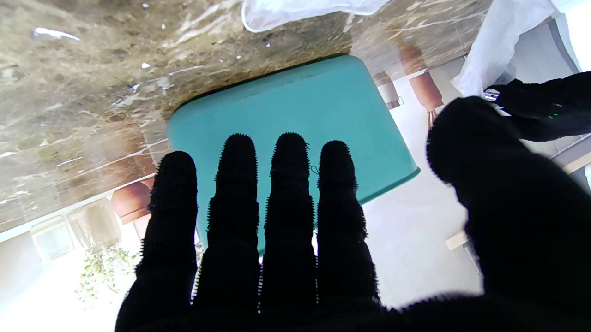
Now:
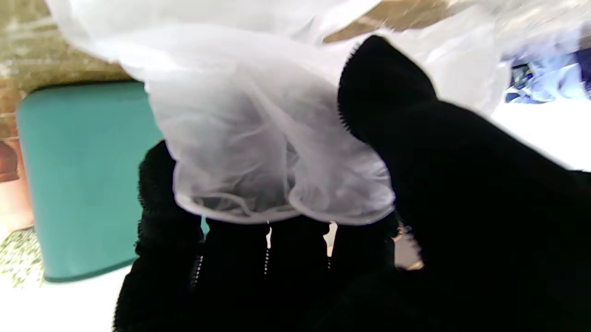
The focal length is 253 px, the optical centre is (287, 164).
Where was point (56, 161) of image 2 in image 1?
[204, 163]
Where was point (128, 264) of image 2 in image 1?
hidden
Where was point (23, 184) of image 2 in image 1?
hidden
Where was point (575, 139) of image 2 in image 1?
out of view
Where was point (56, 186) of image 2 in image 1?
[207, 185]
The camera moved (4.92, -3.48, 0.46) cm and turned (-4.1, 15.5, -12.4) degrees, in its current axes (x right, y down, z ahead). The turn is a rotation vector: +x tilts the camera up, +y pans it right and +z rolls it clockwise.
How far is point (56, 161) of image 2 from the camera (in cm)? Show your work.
Same point in image 1: (204, 163)
Lens distortion: small
With the camera's turn undone = (204, 163) rotated by (4.1, -15.5, 12.4) degrees = (123, 115)
Shift in x = 123 - 56 = 67 px
Pixels from centre = 123 - 287 = -164 px
Depth = (focal length * move right - pixels from centre * move ahead) / shift = (253 * 4.92 - (-164) * 0.46) / 67 = (1244.76 - (-75.44)) / 67 = 1320.2 / 67 = 19.7 cm
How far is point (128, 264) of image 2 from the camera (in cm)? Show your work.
Same point in image 1: hidden, so can't triangulate
Estimated depth ≈ 19.6 cm
